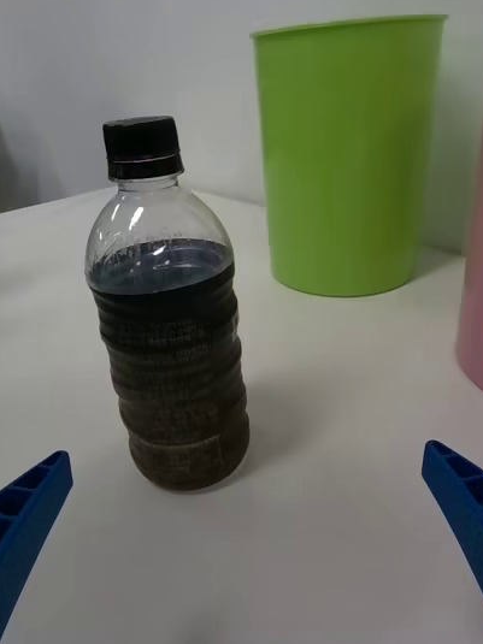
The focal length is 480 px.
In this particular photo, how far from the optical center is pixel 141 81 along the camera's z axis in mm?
857

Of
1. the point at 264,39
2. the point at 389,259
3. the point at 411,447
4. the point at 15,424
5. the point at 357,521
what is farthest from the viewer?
the point at 389,259

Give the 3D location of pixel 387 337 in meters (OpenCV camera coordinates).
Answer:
(0.116, 0.012, 0.375)

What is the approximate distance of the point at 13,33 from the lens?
1.22 meters

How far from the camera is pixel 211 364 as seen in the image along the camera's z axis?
22.0cm

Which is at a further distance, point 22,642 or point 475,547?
point 22,642

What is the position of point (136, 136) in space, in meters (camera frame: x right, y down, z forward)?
(-0.041, -0.072, 0.184)

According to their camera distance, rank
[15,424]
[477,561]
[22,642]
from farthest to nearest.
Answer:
[15,424] → [22,642] → [477,561]

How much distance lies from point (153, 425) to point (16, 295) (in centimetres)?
35.1

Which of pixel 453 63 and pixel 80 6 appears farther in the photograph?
pixel 80 6

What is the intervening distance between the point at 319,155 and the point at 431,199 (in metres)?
0.19

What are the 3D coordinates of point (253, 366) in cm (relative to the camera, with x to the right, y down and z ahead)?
(0.9, 3.3, 35.5)

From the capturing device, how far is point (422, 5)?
0.44 meters

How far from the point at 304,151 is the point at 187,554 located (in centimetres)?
31.5

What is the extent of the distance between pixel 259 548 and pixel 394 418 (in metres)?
0.12

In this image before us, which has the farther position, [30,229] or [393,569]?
[30,229]

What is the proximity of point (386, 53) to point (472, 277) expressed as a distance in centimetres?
17.7

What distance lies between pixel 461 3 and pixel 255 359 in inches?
14.44

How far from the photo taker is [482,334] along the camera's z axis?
0.30 metres

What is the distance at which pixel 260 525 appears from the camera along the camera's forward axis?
23.2 cm

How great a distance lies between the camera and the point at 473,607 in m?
0.19

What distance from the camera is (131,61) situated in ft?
2.81

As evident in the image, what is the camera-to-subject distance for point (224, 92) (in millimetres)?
701
